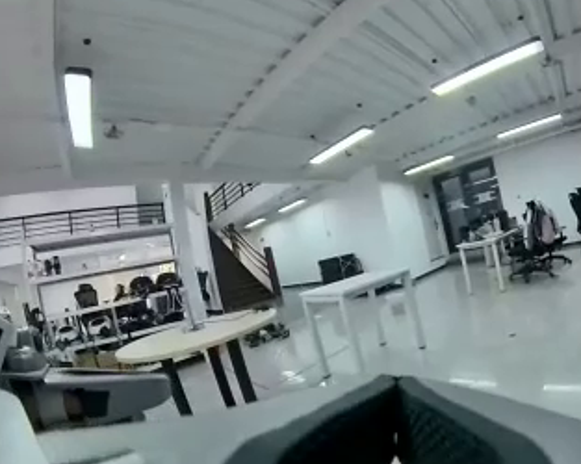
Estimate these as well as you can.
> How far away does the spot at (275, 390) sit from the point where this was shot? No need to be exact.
229 centimetres or so.
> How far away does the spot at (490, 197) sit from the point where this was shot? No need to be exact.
399 centimetres or so.
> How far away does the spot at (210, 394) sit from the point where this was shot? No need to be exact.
257 centimetres or so.
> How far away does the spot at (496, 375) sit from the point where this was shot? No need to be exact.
132 centimetres or so.
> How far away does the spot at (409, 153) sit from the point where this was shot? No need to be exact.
479 centimetres or so.
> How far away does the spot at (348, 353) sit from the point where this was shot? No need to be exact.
264 centimetres or so.
